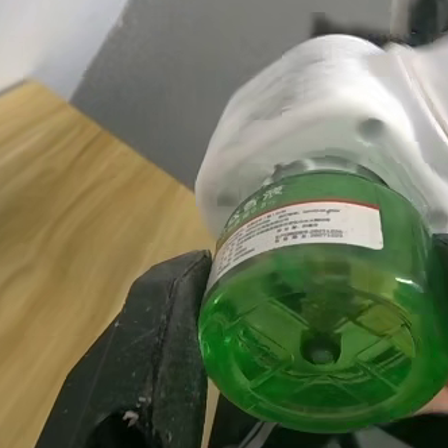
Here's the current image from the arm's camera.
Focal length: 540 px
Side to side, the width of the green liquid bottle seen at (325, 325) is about 4 centimeters.
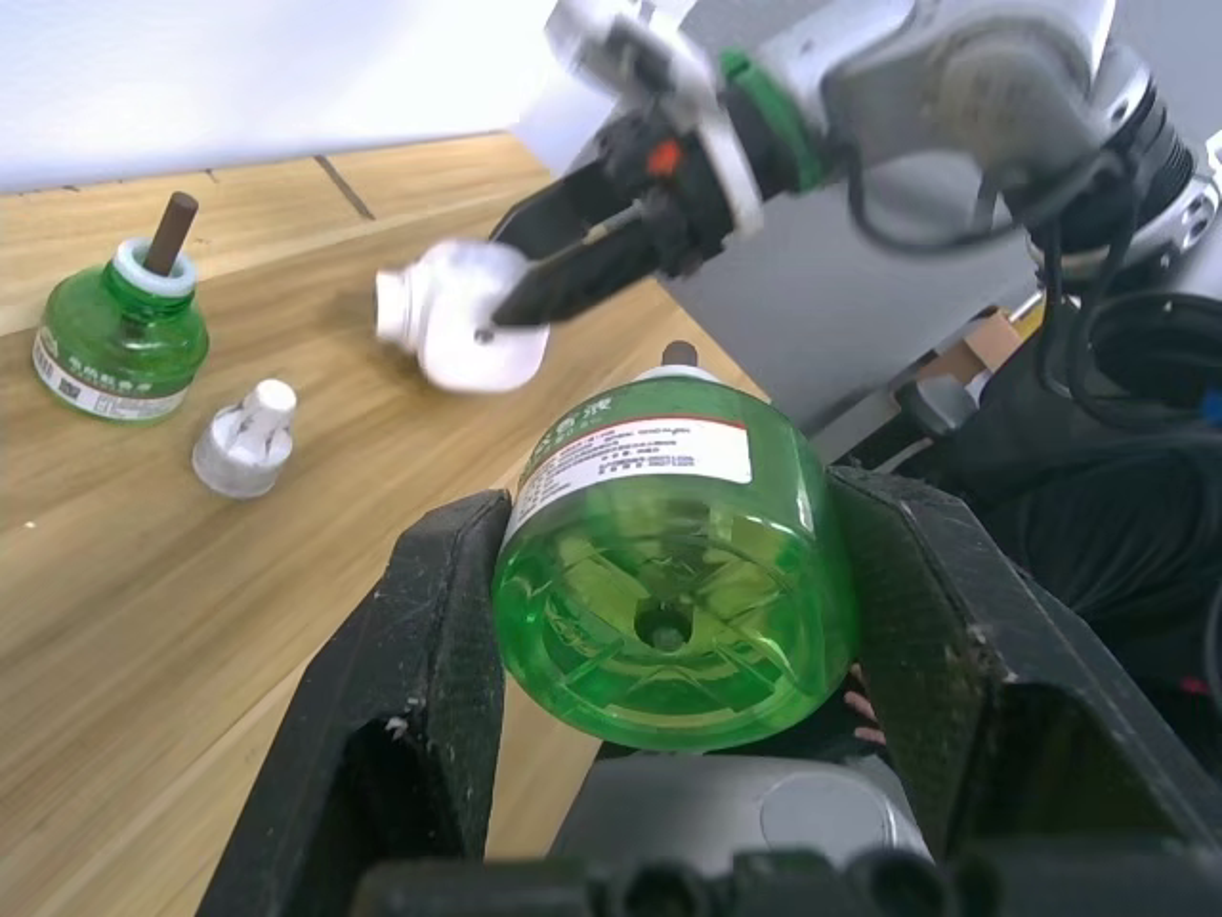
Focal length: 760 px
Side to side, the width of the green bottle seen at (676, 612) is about 4 centimeters.
